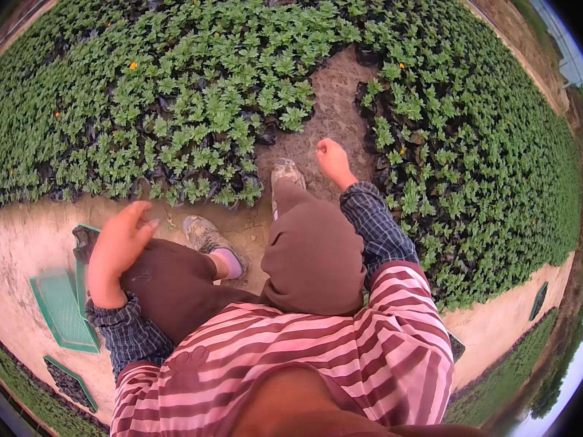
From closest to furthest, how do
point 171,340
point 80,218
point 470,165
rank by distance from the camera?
point 171,340, point 80,218, point 470,165

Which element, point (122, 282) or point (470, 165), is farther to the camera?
point (470, 165)

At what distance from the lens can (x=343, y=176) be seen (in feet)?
1.622

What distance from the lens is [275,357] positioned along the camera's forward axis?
0.221m

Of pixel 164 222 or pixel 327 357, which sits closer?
pixel 327 357

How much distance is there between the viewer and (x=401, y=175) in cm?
69.5

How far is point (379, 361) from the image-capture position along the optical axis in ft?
0.608

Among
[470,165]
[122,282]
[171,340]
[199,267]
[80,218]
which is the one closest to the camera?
[122,282]

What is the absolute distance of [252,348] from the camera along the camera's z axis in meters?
0.232

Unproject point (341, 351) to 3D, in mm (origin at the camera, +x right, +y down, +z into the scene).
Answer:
(59, 150, 220)

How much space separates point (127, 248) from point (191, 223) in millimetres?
397

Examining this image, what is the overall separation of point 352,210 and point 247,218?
0.358m

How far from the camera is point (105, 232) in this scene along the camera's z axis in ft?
0.775

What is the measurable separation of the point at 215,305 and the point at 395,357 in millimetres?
352

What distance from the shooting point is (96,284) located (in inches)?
8.12

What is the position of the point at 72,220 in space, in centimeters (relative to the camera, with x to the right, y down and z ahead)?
(-88.7, 0.9, 58.9)

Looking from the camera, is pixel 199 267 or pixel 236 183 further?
pixel 236 183

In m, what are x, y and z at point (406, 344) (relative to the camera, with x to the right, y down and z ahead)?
(0.119, 0.127, 0.181)

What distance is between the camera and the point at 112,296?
22.3cm

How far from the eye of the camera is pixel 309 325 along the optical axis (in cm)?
27.5

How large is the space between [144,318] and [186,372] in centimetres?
14.9

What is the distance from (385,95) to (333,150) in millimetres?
398

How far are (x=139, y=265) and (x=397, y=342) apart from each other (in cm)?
37.1
